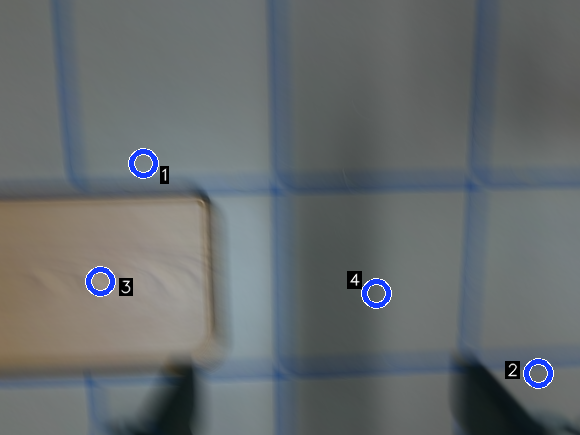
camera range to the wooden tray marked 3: 51.6 cm
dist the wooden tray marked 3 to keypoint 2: 58.8 cm
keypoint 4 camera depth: 53.8 cm
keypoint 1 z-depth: 49.9 cm
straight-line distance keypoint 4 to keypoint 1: 33.1 cm
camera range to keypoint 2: 56.6 cm
